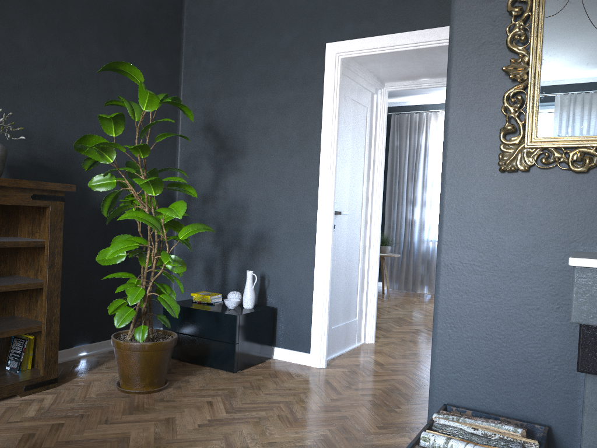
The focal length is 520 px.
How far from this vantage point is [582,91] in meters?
1.86

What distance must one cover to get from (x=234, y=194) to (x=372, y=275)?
1.38m

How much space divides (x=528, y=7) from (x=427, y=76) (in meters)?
2.25

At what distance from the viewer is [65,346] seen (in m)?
3.50

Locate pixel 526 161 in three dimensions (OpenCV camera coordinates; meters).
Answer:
(0.85, -0.26, 1.94)

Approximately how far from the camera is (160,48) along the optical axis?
4.10 meters

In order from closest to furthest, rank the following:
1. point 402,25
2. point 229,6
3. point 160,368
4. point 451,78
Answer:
1. point 451,78
2. point 160,368
3. point 402,25
4. point 229,6

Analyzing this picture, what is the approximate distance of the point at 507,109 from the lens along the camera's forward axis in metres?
1.97

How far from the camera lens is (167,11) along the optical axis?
4.14 meters

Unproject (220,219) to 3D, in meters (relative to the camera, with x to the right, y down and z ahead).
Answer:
(-0.62, -0.11, 4.12)

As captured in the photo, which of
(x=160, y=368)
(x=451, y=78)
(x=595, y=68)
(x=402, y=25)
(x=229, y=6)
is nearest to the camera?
(x=595, y=68)

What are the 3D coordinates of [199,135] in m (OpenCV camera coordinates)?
(-0.81, -0.79, 4.23)

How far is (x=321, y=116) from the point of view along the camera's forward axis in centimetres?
368

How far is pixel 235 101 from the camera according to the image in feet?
13.3

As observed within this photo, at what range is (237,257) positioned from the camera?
4033 mm

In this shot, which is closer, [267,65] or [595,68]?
[595,68]

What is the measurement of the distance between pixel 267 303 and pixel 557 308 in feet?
7.64

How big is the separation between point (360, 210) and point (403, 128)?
13.9 ft

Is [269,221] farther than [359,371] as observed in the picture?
Yes

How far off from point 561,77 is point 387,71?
2.29 meters

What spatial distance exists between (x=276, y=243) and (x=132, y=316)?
51.8 inches

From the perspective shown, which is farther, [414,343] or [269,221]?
[414,343]

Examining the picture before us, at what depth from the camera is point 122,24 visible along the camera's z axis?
3769mm
